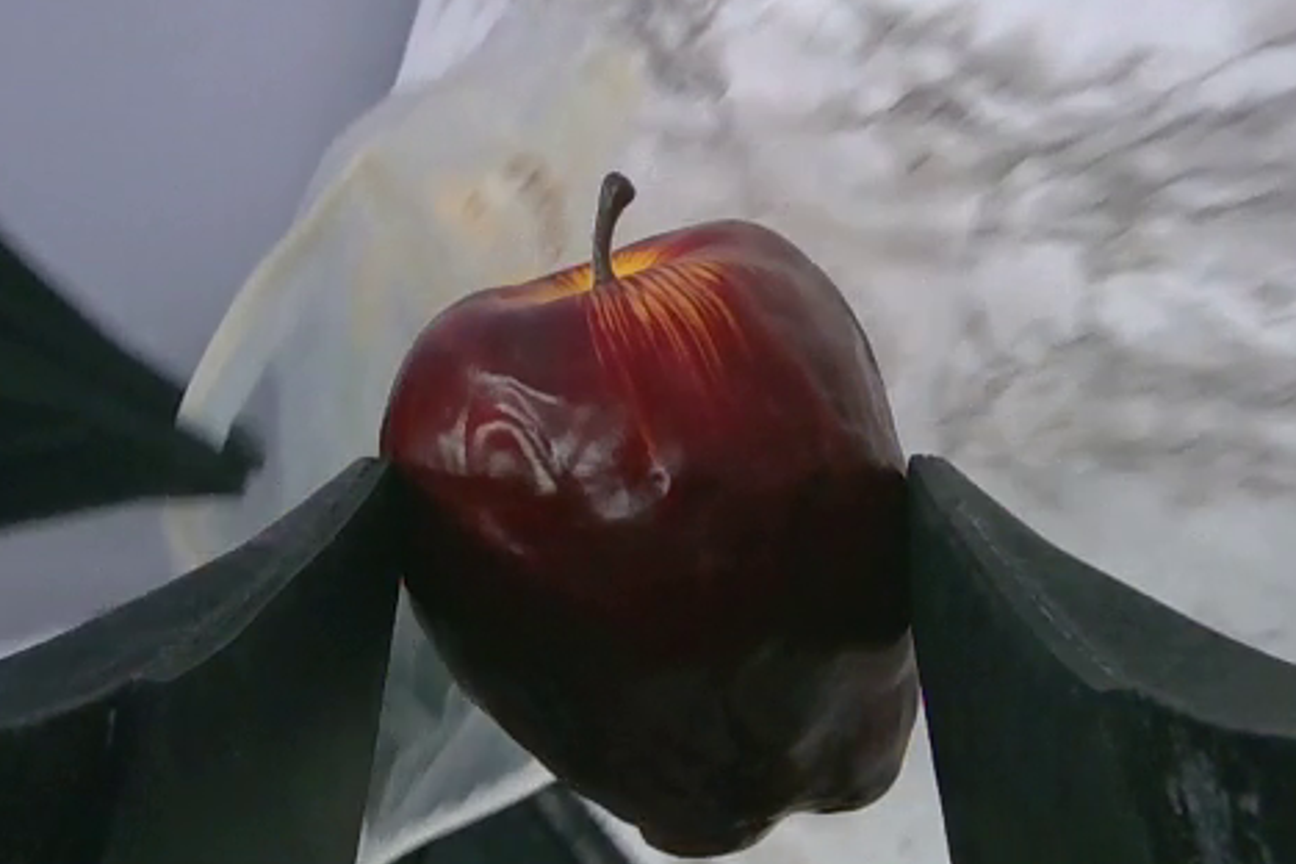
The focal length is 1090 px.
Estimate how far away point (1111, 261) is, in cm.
31.1
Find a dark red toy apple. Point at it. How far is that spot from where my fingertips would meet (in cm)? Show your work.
Where the fingertips would meet: at (663, 479), depth ≈ 14.9 cm
Dark red toy apple: at (641, 438), depth ≈ 12.2 cm
Forward = object depth − fingertip depth = 12.2 − 14.9 = -2.7 cm
Right of the fingertips ≈ -0.1 cm
Down from the fingertips ≈ -0.8 cm
Total distance = √(forward² + right² + down²) = √((-2.7)² + (-0.1)² + (-0.8)²) = 2.8 cm
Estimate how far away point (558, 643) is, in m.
0.126
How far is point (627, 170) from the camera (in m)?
0.506
